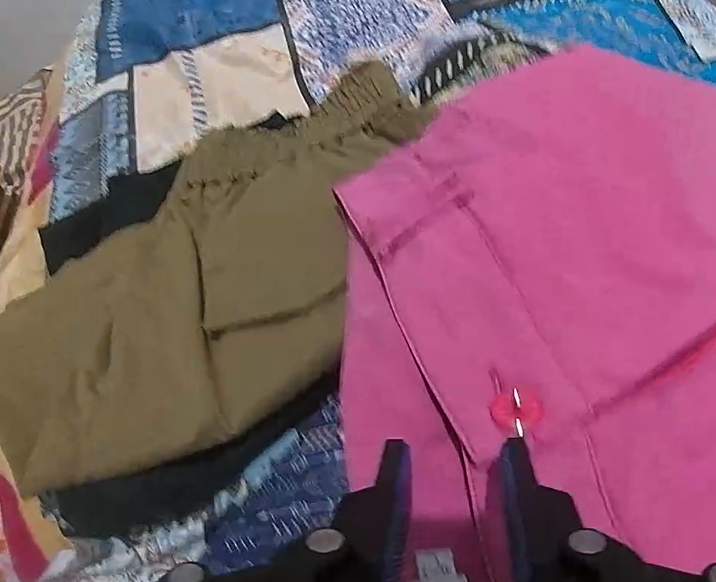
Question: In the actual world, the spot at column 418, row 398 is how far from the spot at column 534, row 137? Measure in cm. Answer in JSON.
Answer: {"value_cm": 12.9}

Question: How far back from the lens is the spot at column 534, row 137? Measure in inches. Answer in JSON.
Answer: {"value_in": 7.6}

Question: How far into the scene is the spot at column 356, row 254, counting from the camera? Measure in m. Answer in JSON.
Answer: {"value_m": 0.212}

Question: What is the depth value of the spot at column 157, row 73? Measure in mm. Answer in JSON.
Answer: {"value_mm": 391}

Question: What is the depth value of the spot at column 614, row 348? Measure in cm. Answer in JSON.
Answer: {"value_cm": 13.6}

